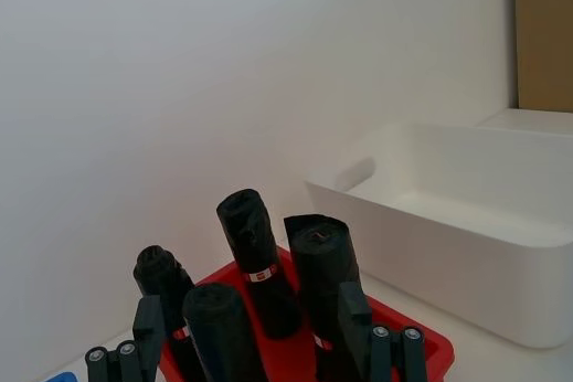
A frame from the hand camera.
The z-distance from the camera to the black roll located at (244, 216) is 15.6 inches.
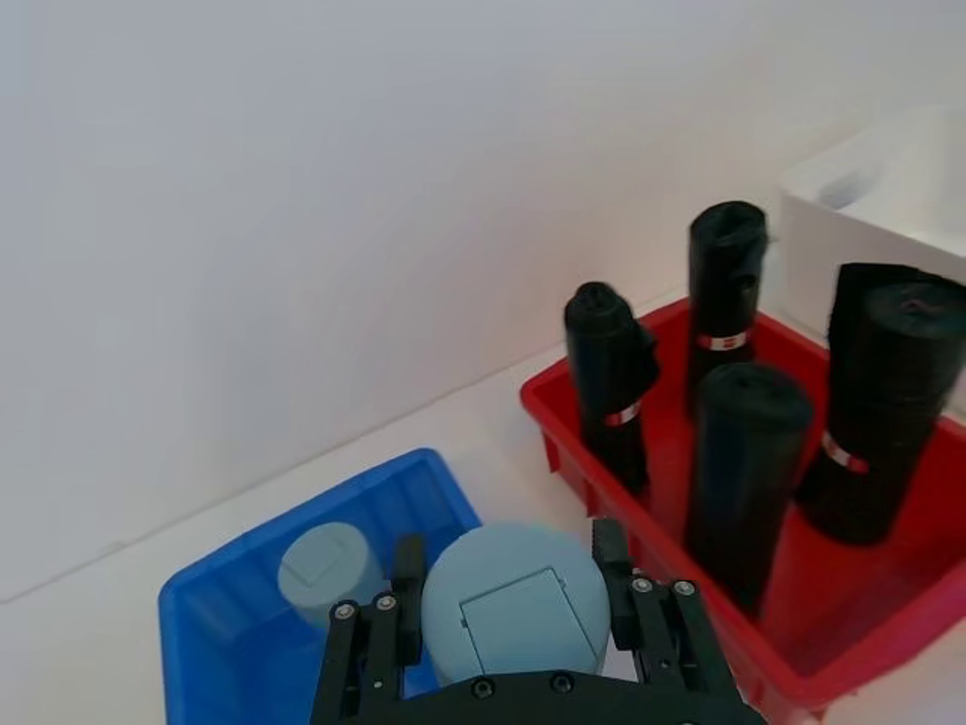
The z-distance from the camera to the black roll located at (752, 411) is 9.0 inches.
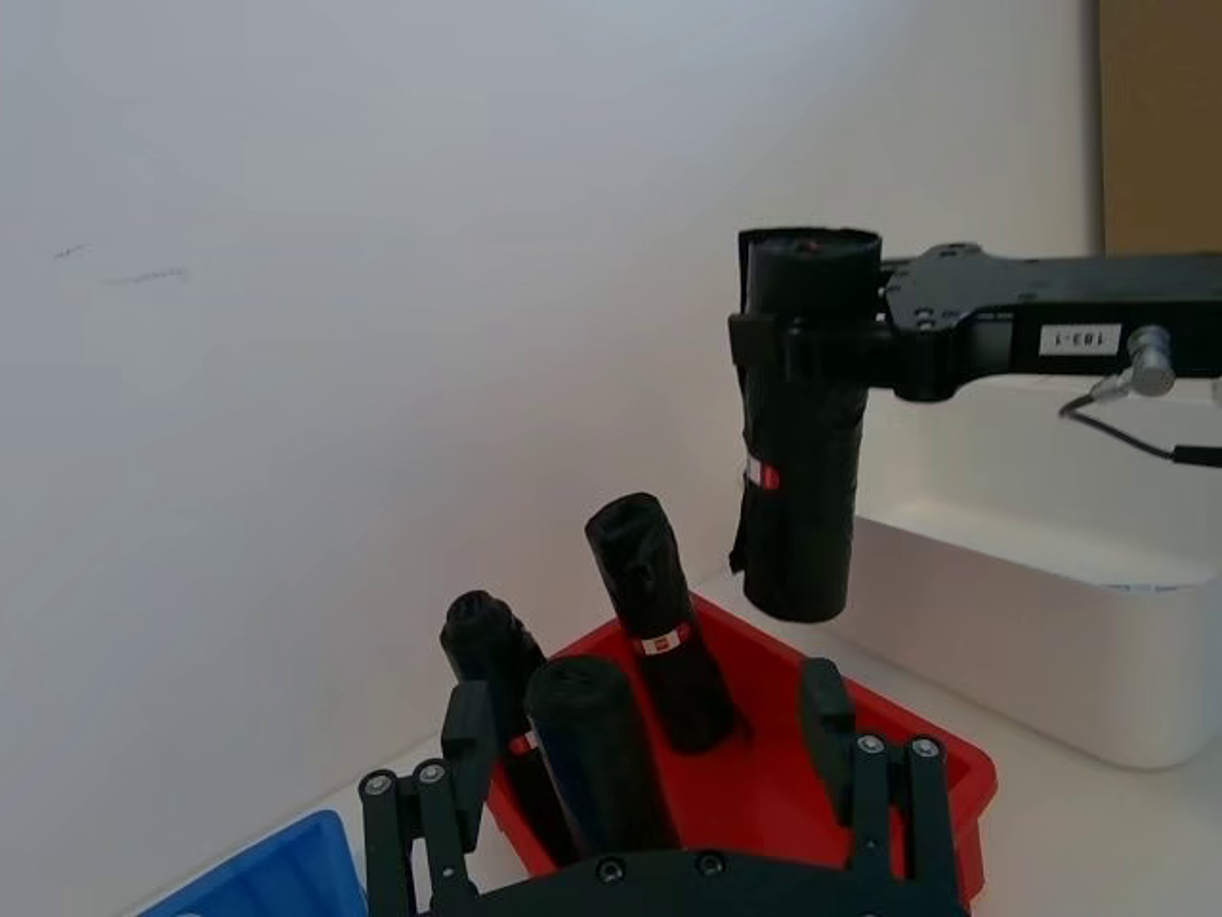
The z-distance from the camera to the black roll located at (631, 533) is 15.6 inches.
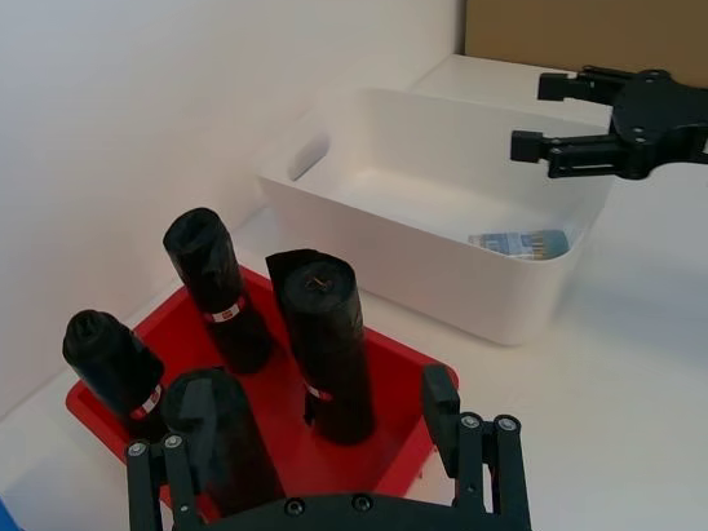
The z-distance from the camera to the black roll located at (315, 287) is 11.8 inches.
